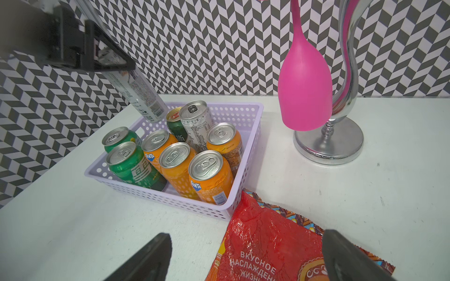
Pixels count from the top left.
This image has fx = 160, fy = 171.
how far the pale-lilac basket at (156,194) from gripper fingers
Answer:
22.6cm.
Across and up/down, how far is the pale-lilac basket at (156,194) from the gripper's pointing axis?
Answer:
Left by 14.0cm and down by 10.4cm.
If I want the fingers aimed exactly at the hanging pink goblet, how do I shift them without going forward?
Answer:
Right by 9.0cm and up by 5.2cm.
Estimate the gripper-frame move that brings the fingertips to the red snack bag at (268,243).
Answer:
Right by 4.2cm, down by 12.7cm and forward by 8.0cm.
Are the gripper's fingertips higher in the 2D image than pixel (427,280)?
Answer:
Yes.
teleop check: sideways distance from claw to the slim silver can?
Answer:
Left by 7.3cm.
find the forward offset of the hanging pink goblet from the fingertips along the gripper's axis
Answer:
16.3cm.
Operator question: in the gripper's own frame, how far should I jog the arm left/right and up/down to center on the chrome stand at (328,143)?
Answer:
Right by 19.6cm and down by 5.9cm.
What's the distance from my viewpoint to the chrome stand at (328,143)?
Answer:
33.7cm.
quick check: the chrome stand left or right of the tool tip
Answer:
Right.
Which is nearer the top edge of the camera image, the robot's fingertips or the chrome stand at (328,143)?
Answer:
The chrome stand at (328,143).
